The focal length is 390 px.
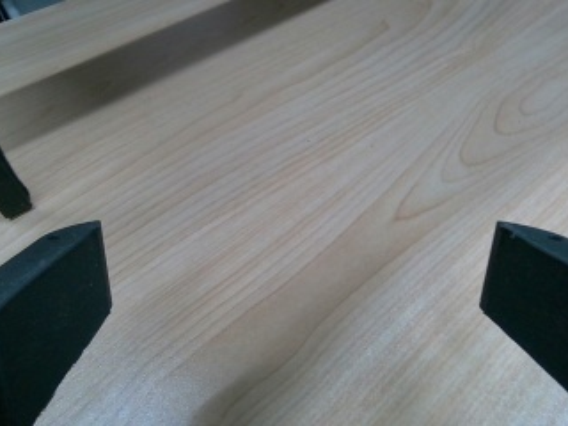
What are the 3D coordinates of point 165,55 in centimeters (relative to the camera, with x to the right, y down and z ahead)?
(-7.6, -10.1, 24.2)

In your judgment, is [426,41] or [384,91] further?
[426,41]

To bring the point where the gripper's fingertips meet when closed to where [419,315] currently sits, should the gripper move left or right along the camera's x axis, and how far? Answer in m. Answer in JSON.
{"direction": "right", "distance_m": 0.036}

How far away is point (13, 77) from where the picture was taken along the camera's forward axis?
0.794 feet

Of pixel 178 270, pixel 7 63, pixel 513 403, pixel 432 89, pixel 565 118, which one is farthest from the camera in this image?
pixel 7 63

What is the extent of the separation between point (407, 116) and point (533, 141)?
49 mm

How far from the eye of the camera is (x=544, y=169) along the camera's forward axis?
14.7 cm

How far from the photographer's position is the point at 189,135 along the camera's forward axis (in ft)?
0.589

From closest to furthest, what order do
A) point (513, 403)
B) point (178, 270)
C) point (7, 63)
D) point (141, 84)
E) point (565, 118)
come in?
point (513, 403) → point (178, 270) → point (565, 118) → point (141, 84) → point (7, 63)

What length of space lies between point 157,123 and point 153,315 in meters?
0.108

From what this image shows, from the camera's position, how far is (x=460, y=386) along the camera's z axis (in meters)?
0.098

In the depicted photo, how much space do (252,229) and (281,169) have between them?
33mm

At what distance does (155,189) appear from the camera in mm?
156

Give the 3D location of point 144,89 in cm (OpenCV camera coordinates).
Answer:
(-8.0, -7.1, 21.4)

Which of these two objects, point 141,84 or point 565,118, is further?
point 141,84

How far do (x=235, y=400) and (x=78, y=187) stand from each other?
11.5 cm

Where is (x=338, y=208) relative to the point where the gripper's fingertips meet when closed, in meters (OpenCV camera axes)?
(0.018, -0.008, 0.028)

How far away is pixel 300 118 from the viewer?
0.597 ft

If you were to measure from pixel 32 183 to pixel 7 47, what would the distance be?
19.3 centimetres

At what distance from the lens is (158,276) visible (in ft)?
0.413

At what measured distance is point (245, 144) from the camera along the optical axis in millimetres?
172

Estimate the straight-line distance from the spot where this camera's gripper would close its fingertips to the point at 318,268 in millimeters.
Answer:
18

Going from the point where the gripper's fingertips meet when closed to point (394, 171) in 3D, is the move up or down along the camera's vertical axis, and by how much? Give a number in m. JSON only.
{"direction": "up", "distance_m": 0.023}

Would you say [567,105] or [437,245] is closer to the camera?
[437,245]

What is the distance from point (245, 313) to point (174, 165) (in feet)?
0.263

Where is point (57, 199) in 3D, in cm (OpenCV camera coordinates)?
(-9.6, -0.6, 15.6)

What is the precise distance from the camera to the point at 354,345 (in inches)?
4.19
